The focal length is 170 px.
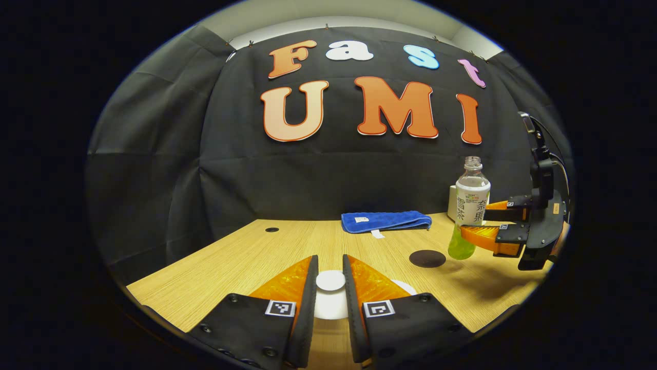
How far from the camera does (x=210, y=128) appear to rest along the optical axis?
0.58 meters

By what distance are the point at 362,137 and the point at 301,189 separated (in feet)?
1.15

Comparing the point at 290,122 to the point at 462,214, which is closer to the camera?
the point at 462,214

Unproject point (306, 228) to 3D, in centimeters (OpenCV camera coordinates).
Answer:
(-8.9, 17.9, 62.3)

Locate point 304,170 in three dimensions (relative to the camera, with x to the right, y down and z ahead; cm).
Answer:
(-10.3, -8.8, 67.6)

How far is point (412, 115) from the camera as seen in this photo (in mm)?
560

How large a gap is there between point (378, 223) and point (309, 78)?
0.77 m

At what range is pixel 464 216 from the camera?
20.2 cm

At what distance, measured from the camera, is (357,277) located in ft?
0.34

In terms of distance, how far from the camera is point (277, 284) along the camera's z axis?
8.9cm

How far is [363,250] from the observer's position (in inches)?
16.89

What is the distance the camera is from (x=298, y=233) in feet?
1.89

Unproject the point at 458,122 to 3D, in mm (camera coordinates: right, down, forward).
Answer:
(591, -342, 513)

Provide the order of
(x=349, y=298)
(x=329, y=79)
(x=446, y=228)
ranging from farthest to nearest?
(x=329, y=79) → (x=446, y=228) → (x=349, y=298)

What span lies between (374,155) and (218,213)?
0.77m

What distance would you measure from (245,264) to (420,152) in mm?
744

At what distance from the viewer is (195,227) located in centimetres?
53.2

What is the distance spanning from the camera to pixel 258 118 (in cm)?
63.2

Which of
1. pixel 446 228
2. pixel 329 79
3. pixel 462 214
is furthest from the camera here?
pixel 329 79

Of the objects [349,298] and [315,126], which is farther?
[315,126]

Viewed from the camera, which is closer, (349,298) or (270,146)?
(349,298)

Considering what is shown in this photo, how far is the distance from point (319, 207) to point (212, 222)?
54.3cm

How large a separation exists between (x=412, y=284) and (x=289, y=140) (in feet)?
2.26
